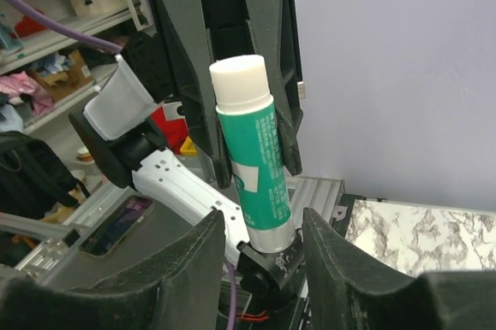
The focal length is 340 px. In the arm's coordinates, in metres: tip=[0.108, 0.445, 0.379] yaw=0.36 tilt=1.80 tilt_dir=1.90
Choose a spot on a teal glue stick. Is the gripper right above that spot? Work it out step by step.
Teal glue stick: pixel (246, 112)
Where the gripper would land: (263, 216)
Offset right in the image: about 0.004 m
Offset up in the image: about -0.014 m, after correcting for the viewing angle (in raw pixels, the point is above the landing spot)
Image right, in the arm's axes = (cos(yaw), sin(yaw)) = (cos(0.36), sin(0.36)) = (0.936, 0.352)
Image up, in the arm's axes = (-sin(yaw), cos(yaw)) = (-0.352, 0.936)
Move = offset right * image right + offset up * image up = 0.004 * (0.936, 0.352) + (-0.014) * (-0.352, 0.936) = (0.009, -0.012) m
New position = tip + move = (0.108, 0.445) + (0.009, -0.012) = (0.117, 0.433) m
Length of the move = sqrt(0.009^2 + (-0.012)^2) = 0.015 m
Lined up (within 0.02 m)? 0.015 < 0.02, so yes
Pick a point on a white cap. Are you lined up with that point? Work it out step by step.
White cap: pixel (238, 76)
Where the gripper would land: (263, 216)
Offset right in the image: about 0.004 m
Offset up in the image: about -0.012 m, after correcting for the viewing angle (in raw pixels, the point is above the landing spot)
Image right, in the arm's axes = (cos(yaw), sin(yaw)) = (cos(0.36), sin(0.36)) = (0.936, 0.352)
Image up, in the arm's axes = (-sin(yaw), cos(yaw)) = (-0.352, 0.936)
Move = offset right * image right + offset up * image up = 0.004 * (0.936, 0.352) + (-0.012) * (-0.352, 0.936) = (0.008, -0.010) m
New position = tip + move = (0.108, 0.445) + (0.008, -0.010) = (0.116, 0.435) m
Length of the move = sqrt(0.008^2 + (-0.010)^2) = 0.013 m
Lined up (within 0.02 m)? 0.013 < 0.02, so yes
